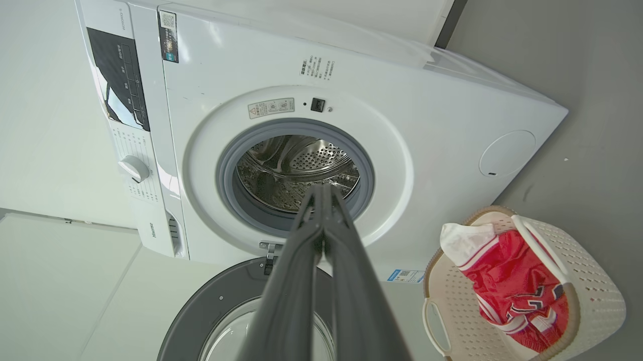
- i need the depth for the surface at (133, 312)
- About 102.4 cm.
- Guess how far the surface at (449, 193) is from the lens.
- About 54.7 cm.
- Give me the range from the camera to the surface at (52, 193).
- About 122.4 cm.
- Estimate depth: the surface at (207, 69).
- About 37.2 cm.
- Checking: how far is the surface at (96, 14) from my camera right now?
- About 33.3 cm.
